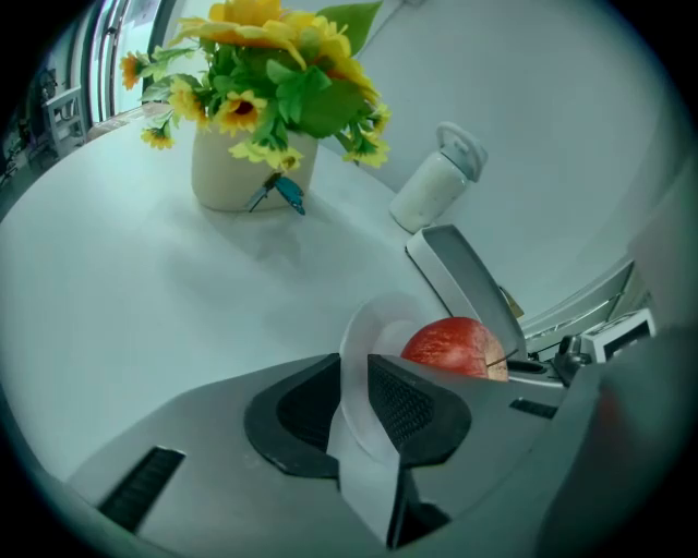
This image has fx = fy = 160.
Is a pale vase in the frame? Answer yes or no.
yes
